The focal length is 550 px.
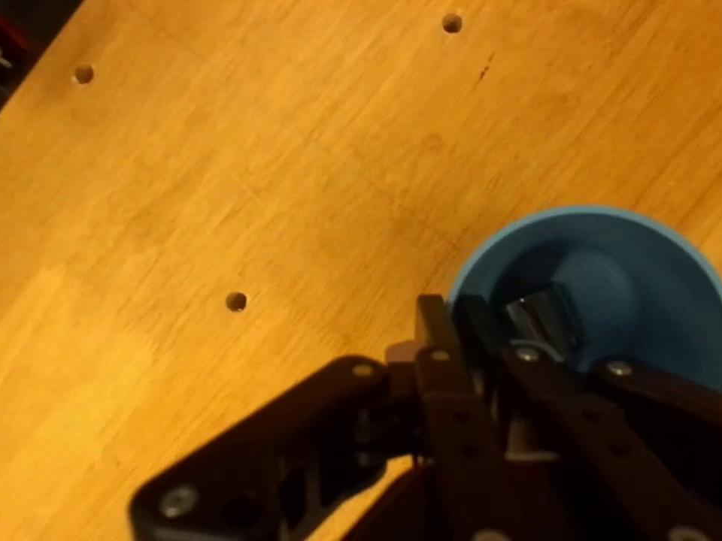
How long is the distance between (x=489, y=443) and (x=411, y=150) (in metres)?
0.179

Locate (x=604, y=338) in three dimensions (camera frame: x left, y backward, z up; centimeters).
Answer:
(-9.7, -21.9, -2.7)

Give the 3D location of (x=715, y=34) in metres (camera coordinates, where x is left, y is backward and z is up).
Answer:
(-0.153, -0.239, 0.102)

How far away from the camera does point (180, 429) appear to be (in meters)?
0.252

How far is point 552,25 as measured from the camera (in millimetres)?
247

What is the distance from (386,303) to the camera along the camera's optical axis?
246mm

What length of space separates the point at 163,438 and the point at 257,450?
0.592 ft

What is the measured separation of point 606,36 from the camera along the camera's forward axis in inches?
9.61

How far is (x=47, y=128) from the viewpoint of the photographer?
26.8 cm

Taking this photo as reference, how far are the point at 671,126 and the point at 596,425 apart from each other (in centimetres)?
19.3

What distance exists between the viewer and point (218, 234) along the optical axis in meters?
0.256

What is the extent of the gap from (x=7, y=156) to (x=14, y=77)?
41mm

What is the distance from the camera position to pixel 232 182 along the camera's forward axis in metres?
0.257

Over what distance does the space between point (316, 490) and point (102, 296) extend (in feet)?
0.639

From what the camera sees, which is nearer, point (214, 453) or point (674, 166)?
point (214, 453)

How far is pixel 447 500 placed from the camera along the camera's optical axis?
7.5cm

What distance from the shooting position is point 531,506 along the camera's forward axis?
0.274 ft

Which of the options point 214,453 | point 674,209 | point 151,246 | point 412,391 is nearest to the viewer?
point 214,453

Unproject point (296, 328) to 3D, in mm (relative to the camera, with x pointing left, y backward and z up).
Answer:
(29, -249, -26)

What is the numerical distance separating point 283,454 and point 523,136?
19.6cm

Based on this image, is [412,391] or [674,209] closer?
[412,391]

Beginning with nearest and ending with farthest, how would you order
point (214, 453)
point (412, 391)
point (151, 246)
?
point (214, 453) → point (412, 391) → point (151, 246)

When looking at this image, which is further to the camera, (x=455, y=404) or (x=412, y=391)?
(x=412, y=391)
